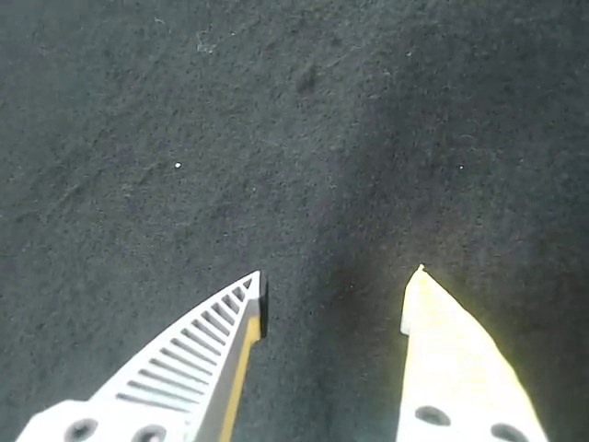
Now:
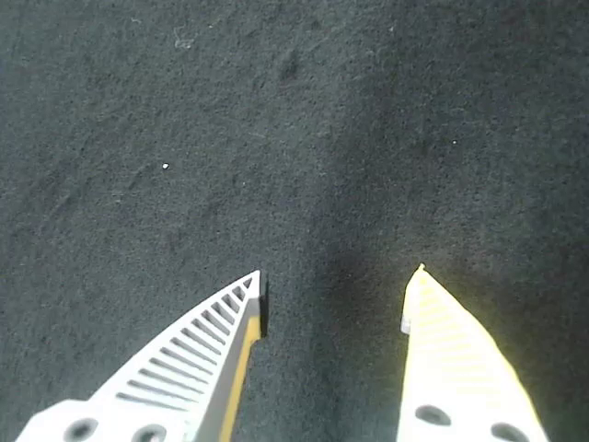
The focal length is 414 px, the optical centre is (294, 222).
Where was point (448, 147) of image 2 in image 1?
[455, 172]
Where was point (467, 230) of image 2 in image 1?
[467, 252]
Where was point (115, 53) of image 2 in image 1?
[136, 51]
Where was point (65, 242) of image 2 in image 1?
[71, 231]
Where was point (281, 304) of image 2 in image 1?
[282, 309]
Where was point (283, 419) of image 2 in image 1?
[276, 422]
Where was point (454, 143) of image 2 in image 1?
[460, 168]
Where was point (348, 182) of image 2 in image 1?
[356, 197]
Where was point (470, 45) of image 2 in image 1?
[483, 76]
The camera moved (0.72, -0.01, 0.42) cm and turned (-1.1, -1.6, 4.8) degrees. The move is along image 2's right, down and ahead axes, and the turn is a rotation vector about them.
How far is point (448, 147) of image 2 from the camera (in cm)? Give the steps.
In image 1: (455, 172)
Lens distortion: small
Without the rotation = (455, 172) rotated by (1.1, 1.6, -4.8) degrees = (464, 149)
Parallax in x = 464 - 448 = 16 px
Pixels from centre = 464 - 294 = 170 px
Depth = (focal length · move right - pixels from centre · move ahead) / parallax = (414 · 0.72 - 170 · 0.42) / 16 = (298.08 - 71.4) / 16 = 226.68 / 16 = 14.2 cm
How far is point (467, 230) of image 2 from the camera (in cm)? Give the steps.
In image 1: (467, 252)
Lens distortion: small
Without the rotation = (467, 252) rotated by (1.1, 1.6, -4.8) degrees = (482, 229)
Parallax in x = 482 - 467 = 15 px
Pixels from centre = 482 - 294 = 188 px
Depth = (focal length · move right - pixels from centre · move ahead) / parallax = (414 · 0.72 - 188 · 0.42) / 15 = (298.08 - 78.96) / 15 = 219.12 / 15 = 14.6 cm
